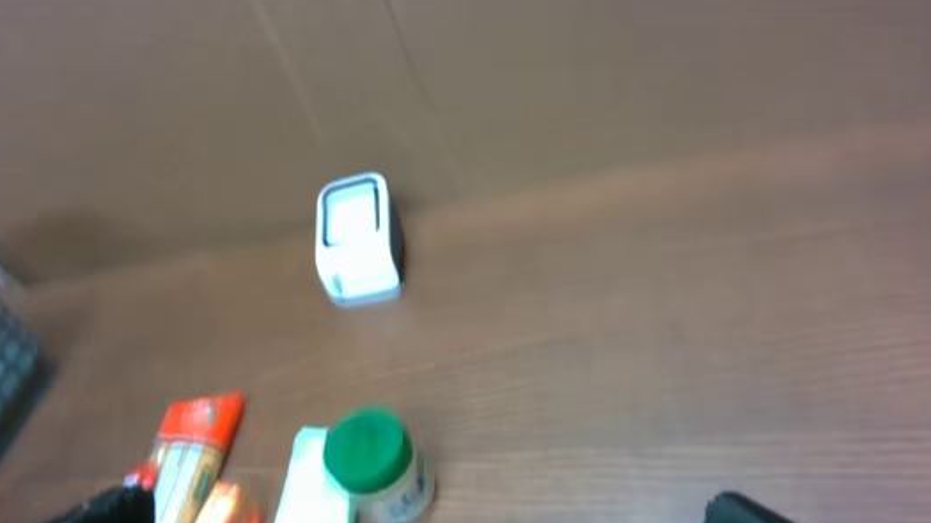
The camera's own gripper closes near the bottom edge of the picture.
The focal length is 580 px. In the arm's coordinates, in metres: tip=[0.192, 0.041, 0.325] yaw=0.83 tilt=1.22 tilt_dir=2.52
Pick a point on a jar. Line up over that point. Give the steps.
Jar: at (373, 461)
Going straight down, the gripper lands: below the picture
Offset right in the picture ≈ -0.126 m
Offset up in the picture ≈ 0.169 m
Picture right, in the arm's axes = (cos(yaw), sin(yaw)) = (cos(0.83), sin(0.83)) = (0.675, 0.738)
Picture up, in the arm's axes = (-sin(yaw), cos(yaw)) = (-0.738, 0.675)
Move = offset right * picture right + offset up * picture up = -0.126 * (0.675, 0.738) + 0.169 * (-0.738, 0.675) = (-0.210, 0.021) m
New position = tip + move = (0.192, 0.041) + (-0.210, 0.021) = (-0.018, 0.062) m
Distance to move = sqrt((-0.210)^2 + 0.021^2) = 0.211 m
Lined up before the move (within 0.02 m)? 0.211 >= 0.02, so no
